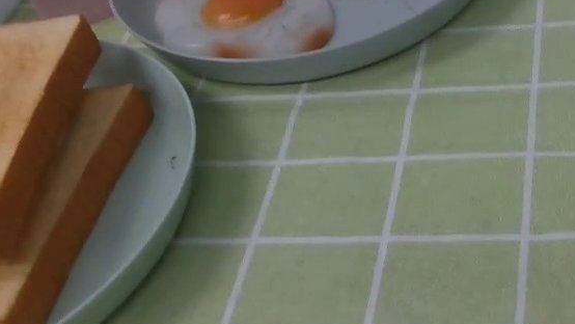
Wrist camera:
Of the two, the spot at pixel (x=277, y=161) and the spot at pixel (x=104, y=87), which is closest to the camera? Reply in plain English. Of the spot at pixel (x=277, y=161) and the spot at pixel (x=104, y=87), the one in front from the camera's view is the spot at pixel (x=277, y=161).
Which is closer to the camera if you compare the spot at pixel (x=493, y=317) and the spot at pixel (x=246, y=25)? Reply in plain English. Of the spot at pixel (x=493, y=317) and the spot at pixel (x=246, y=25), the lower depth value goes to the spot at pixel (x=493, y=317).
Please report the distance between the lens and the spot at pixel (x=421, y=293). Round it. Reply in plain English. The estimated depth of the spot at pixel (x=421, y=293) from the camera is 0.30 meters.
